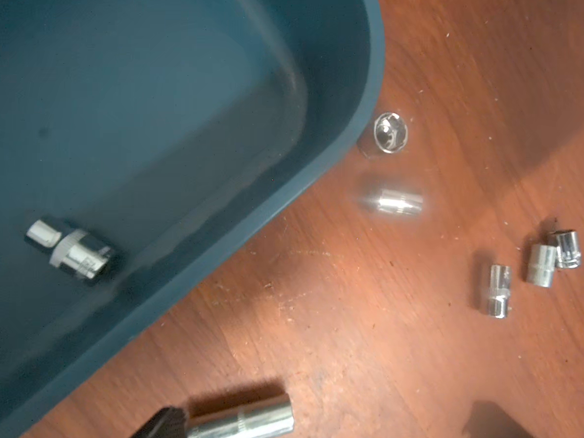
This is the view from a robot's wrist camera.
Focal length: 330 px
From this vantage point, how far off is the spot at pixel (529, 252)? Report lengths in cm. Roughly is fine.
around 20 cm
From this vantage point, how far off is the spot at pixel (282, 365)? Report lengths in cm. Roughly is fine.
around 17 cm
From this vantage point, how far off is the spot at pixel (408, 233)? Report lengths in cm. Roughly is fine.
around 18 cm
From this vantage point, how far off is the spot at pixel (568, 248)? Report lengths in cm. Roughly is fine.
around 19 cm
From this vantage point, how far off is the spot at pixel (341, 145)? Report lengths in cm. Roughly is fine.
around 11 cm
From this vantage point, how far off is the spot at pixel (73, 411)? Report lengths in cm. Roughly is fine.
around 16 cm
